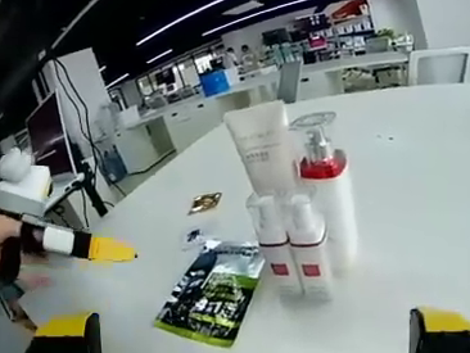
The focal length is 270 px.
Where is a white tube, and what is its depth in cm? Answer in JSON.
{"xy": [260, 149], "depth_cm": 24.5}
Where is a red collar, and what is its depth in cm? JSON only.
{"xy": [324, 167], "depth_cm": 22.2}
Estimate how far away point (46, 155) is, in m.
0.642
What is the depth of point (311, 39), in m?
4.332
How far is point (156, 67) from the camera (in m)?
5.148
